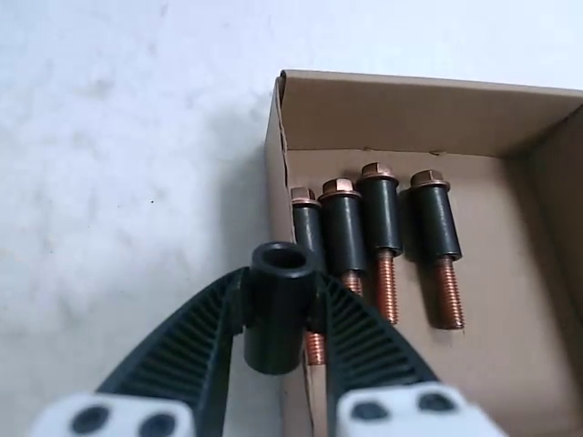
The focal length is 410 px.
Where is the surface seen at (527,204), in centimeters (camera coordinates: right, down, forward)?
(12.8, -0.8, 23.2)

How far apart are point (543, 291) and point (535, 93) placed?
9.9cm

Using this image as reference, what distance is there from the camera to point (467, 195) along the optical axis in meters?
0.227

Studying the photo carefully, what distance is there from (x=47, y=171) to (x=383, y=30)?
8.48 inches

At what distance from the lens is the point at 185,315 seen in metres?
0.105

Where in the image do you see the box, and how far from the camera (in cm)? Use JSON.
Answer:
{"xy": [409, 105], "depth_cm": 19.2}

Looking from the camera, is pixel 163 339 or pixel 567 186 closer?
pixel 163 339

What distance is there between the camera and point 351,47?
25.9 cm

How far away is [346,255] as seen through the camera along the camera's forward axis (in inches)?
7.16

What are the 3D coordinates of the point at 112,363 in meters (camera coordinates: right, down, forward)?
(-0.073, 0.057, 0.161)

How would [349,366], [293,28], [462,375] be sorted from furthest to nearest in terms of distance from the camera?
[293,28], [462,375], [349,366]

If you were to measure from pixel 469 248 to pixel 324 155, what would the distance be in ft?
0.294

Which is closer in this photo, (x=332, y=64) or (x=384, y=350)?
(x=384, y=350)

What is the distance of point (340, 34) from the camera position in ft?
0.861

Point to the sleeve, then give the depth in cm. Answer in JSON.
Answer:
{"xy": [279, 309], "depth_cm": 12.3}

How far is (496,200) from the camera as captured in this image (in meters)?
0.229

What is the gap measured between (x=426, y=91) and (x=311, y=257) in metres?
0.102

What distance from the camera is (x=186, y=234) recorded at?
0.617 ft

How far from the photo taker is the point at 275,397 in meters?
0.167
